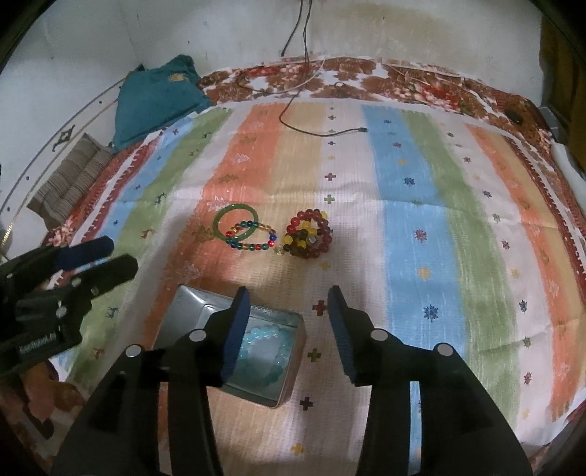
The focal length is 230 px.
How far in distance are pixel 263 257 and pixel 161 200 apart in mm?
269

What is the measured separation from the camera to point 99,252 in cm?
13.6

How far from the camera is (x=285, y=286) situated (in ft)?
0.922

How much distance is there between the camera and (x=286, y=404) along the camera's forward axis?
0.195 meters

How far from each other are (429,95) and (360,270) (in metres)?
0.723

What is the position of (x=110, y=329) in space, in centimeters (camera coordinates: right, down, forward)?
(-29.2, 14.3, 25.2)

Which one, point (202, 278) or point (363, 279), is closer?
point (363, 279)

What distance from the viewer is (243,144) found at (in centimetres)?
47.3

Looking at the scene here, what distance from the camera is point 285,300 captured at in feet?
0.888

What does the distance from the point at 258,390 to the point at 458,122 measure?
2.627ft

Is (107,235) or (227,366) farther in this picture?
(107,235)

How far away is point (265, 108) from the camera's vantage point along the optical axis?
0.569 metres

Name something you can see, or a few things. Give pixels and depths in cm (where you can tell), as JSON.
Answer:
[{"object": "tin", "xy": [282, 397], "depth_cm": 16.1}, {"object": "light-blue bead bracelet", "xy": [267, 349]}]

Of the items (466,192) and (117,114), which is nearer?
(466,192)

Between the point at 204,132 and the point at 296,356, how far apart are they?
1.945 ft

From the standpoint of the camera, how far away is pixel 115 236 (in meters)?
0.372

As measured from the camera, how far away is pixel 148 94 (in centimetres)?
62.8

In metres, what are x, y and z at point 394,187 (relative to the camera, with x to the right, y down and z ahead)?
(0.172, -0.088, 0.346)
